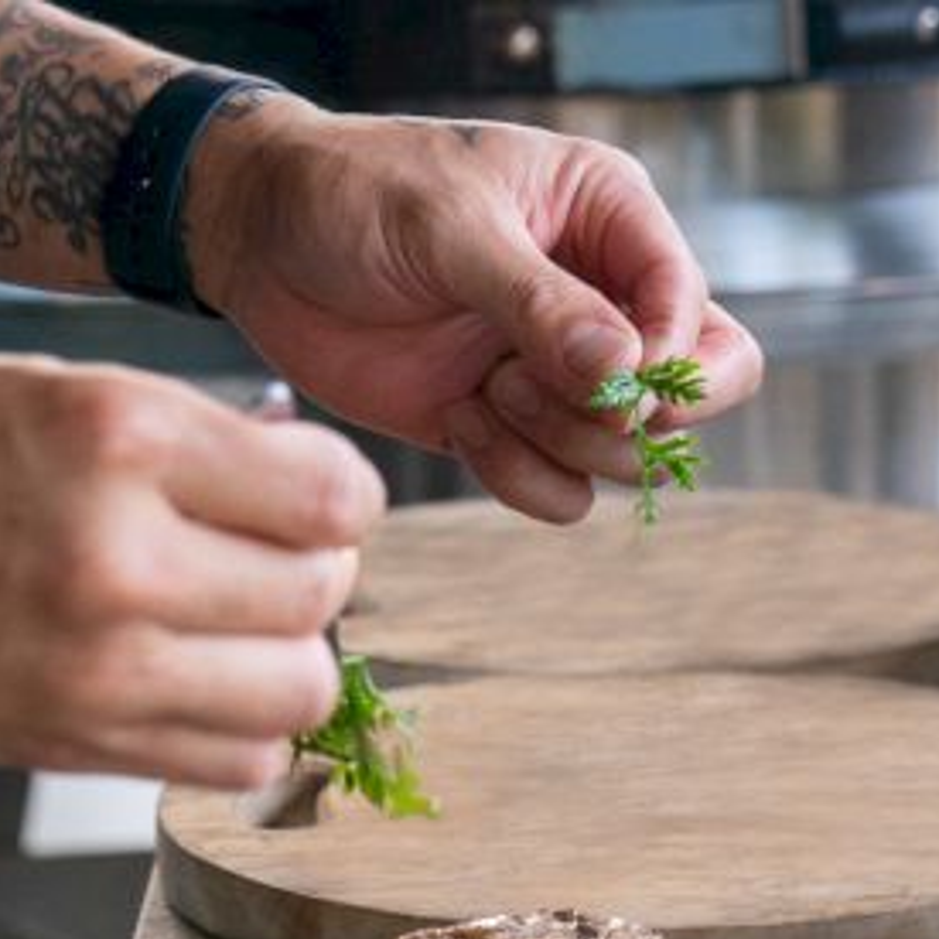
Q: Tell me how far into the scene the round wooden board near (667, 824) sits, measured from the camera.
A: 1.76 metres
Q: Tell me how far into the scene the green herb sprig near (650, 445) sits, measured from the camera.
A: 1.66 metres
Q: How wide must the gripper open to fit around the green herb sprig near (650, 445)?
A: 0.03 metres
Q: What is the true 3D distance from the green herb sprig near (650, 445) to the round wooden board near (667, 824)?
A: 0.16 metres
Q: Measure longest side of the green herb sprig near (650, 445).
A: 0.05 metres
